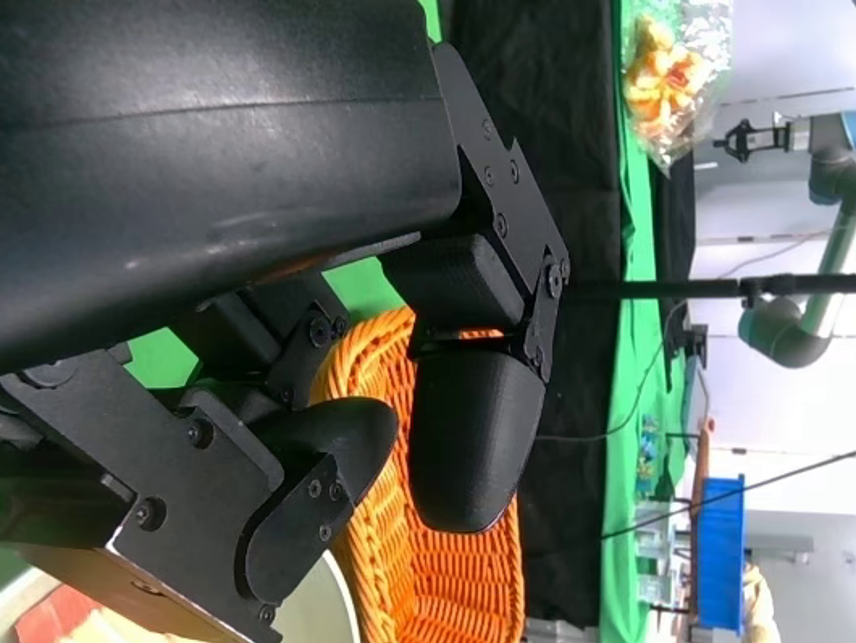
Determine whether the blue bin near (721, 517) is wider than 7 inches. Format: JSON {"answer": false}
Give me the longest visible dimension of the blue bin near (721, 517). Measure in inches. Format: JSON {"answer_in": 10.2}
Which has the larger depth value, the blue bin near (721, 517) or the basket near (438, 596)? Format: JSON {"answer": "blue bin"}
